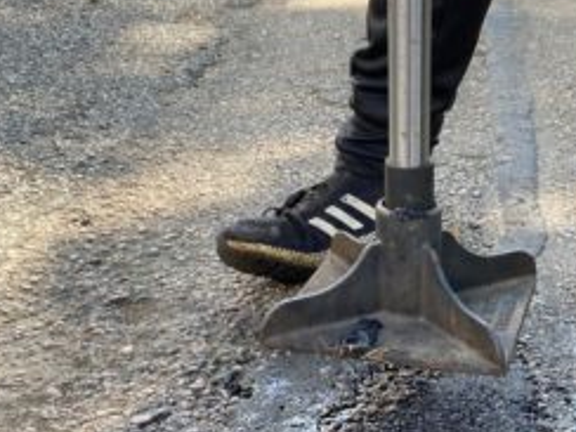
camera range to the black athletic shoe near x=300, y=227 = 5.8 feet
